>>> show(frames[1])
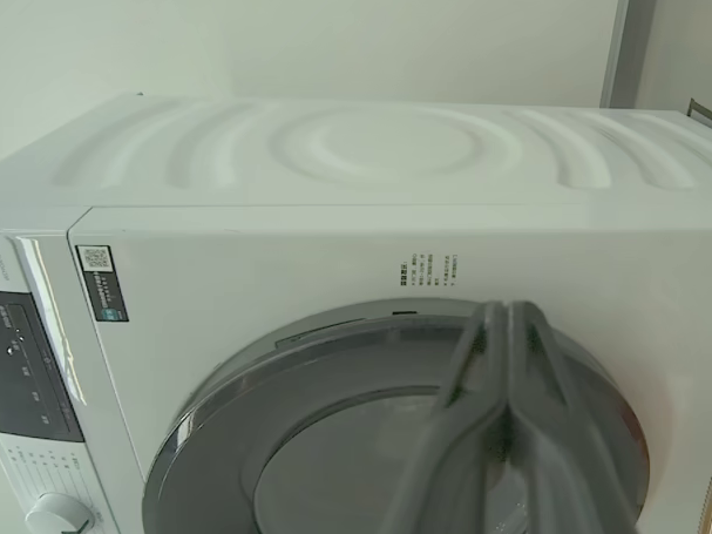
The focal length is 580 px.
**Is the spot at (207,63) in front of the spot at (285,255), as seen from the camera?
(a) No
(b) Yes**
a

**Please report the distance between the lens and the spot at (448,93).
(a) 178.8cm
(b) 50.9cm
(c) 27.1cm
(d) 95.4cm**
d

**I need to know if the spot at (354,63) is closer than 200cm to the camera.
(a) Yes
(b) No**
a

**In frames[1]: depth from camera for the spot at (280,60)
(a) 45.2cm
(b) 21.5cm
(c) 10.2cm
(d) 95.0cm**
d

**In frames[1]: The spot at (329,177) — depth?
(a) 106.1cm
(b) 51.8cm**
b

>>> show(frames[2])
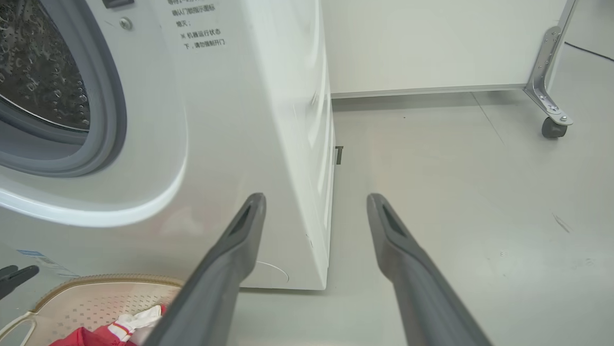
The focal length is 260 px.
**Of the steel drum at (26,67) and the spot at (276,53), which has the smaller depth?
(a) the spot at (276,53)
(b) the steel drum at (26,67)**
a

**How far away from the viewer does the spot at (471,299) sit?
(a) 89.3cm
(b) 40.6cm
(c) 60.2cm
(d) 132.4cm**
b

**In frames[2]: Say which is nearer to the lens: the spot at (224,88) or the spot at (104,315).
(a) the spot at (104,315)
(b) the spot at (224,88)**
b

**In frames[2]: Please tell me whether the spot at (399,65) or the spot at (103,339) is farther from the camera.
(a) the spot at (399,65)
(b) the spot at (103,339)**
a

